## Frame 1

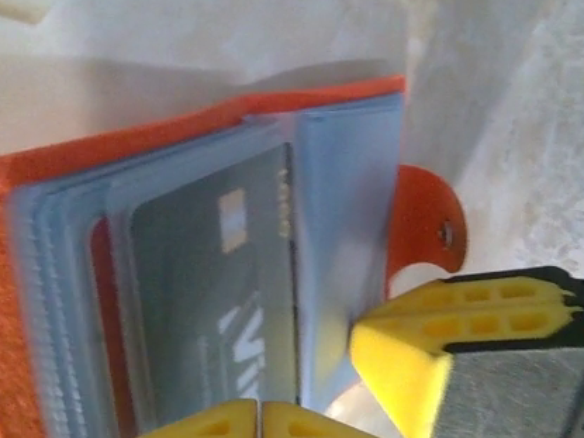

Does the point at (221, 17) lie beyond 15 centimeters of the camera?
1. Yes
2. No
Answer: 2
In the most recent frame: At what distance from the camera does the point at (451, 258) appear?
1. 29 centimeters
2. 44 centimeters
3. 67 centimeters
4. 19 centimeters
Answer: 4
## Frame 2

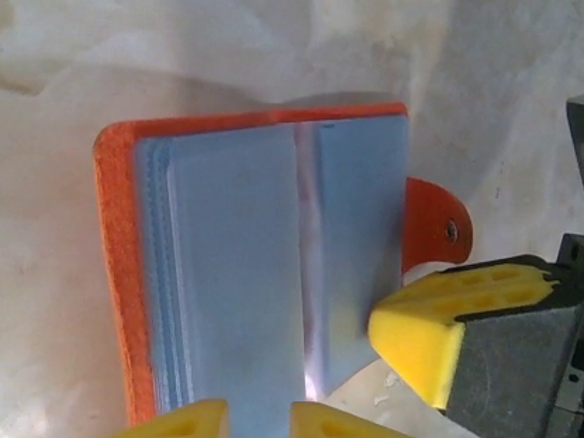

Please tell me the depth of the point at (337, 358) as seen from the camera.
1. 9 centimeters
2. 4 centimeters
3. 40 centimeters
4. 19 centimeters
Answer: 4
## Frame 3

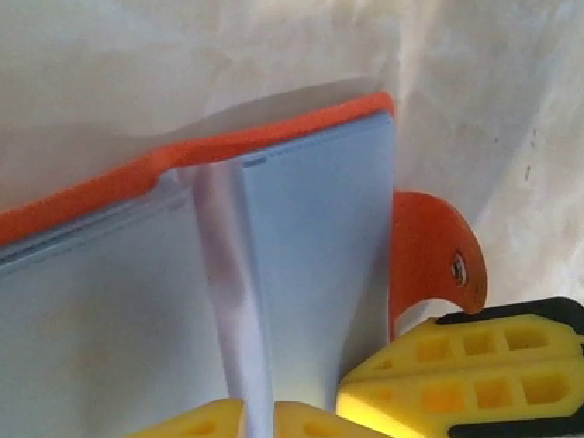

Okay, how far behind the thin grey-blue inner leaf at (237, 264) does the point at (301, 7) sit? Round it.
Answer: 2 centimeters
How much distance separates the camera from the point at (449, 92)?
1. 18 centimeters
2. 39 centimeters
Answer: 1
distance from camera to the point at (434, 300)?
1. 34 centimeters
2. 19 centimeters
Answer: 2
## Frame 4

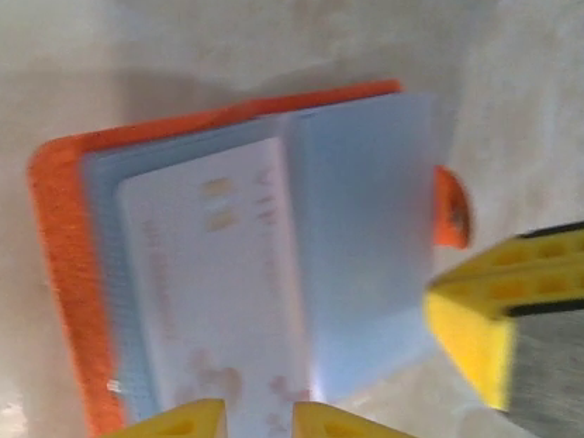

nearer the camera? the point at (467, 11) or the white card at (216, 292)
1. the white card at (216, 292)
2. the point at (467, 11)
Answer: 1
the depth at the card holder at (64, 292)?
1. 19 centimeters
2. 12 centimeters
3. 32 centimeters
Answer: 2
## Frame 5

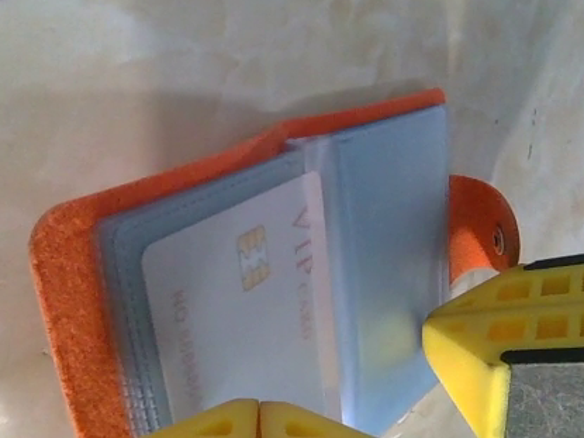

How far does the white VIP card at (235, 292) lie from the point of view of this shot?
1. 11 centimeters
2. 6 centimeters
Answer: 1
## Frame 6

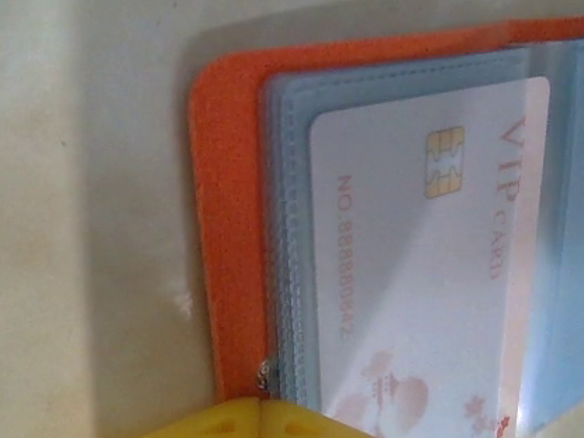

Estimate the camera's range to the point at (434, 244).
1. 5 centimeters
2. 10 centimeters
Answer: 2
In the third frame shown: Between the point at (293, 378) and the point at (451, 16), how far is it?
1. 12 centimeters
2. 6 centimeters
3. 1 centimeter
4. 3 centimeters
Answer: 1
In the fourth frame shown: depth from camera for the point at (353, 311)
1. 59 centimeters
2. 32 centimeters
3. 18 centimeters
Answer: 3
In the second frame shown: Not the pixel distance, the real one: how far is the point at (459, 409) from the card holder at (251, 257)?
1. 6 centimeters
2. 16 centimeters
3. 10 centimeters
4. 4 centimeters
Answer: 3
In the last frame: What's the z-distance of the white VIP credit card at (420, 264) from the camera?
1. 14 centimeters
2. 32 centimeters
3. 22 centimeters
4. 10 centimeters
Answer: 4
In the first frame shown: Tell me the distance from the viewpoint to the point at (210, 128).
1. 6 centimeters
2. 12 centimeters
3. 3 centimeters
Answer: 2
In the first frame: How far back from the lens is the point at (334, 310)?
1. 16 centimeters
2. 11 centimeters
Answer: 1
